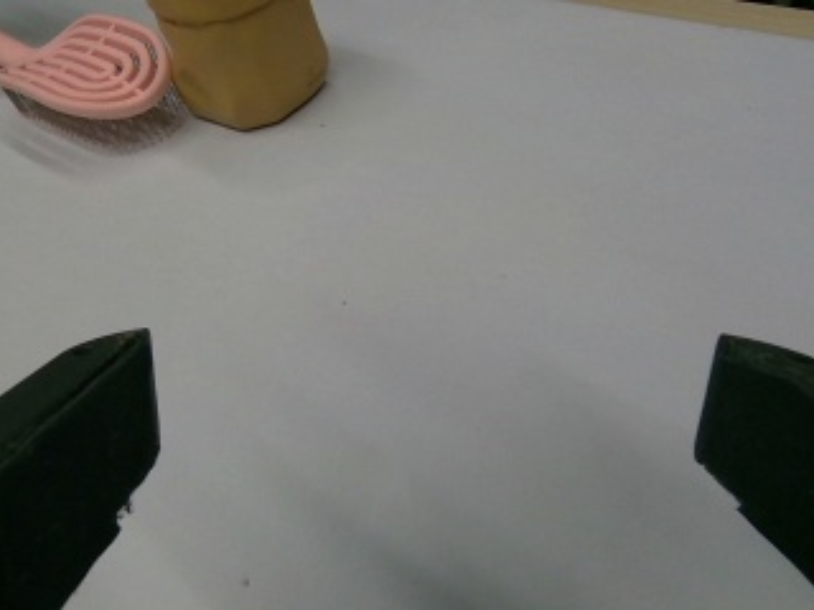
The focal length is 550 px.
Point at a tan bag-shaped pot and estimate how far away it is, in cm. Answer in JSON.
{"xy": [245, 44], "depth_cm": 26.0}
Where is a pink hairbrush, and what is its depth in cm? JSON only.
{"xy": [87, 82], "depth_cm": 28.5}
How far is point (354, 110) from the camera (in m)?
0.298
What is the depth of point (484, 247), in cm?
21.9
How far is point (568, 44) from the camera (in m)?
0.319
